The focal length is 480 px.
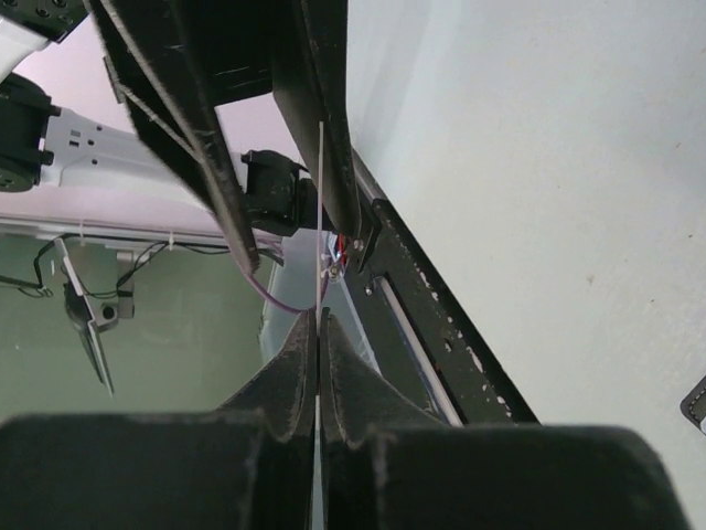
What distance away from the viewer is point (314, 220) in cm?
57.9

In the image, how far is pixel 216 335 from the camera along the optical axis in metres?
0.963

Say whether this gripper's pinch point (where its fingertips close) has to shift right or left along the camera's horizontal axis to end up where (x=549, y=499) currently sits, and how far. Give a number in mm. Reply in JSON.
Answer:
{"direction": "right", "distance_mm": 23}

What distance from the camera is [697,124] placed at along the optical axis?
0.714 ft

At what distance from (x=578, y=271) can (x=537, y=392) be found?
77mm

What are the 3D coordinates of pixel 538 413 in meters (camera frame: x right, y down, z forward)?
(0.110, 0.088, 0.289)

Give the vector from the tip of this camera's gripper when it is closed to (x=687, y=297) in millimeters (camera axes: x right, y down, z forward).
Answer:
(157, -3, 66)

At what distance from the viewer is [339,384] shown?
0.285 ft

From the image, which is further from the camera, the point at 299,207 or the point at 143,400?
the point at 143,400

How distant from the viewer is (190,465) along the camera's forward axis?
3.0 cm

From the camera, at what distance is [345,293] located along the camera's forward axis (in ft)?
1.974

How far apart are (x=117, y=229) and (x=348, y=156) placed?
77.2 centimetres

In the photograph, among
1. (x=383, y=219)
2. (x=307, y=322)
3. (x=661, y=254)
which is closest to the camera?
(x=307, y=322)

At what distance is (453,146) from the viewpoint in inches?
15.86

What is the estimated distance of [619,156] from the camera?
0.831ft

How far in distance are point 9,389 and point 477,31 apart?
3.091 feet

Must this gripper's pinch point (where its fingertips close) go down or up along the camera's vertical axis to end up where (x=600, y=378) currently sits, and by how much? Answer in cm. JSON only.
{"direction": "down", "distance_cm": 4.2}

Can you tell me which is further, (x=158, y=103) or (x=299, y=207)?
(x=299, y=207)

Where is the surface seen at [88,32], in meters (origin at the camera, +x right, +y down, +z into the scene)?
(-0.392, -0.344, 0.675)

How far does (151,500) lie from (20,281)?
956mm

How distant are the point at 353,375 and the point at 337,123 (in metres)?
0.087

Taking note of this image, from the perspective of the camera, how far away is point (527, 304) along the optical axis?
0.306 m

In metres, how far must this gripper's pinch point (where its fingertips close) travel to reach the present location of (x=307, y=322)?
0.021

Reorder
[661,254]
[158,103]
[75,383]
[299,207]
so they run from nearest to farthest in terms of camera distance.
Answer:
[158,103] < [661,254] < [299,207] < [75,383]

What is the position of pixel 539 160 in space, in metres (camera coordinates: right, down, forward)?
(0.117, -0.066, 0.307)

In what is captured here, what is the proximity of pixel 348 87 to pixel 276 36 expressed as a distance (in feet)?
1.736

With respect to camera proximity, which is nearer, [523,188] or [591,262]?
[591,262]
